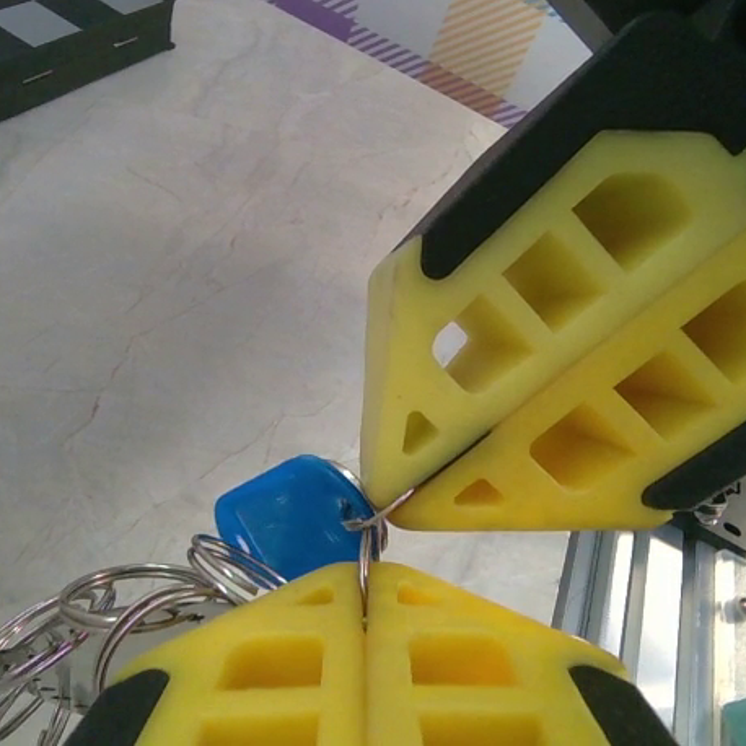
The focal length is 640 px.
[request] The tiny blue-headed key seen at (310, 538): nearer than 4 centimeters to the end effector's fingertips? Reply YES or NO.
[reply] YES
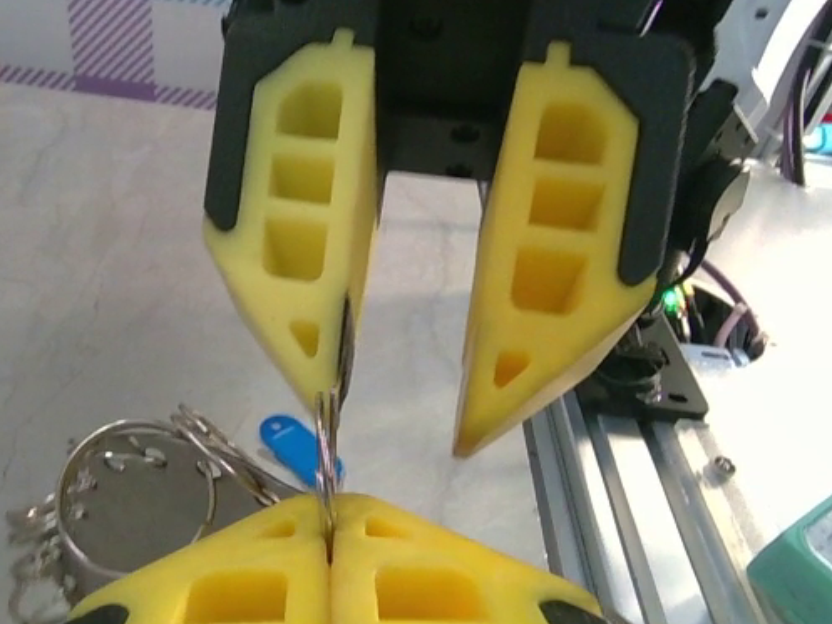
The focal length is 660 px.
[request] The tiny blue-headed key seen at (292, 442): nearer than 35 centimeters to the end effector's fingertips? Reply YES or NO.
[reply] YES
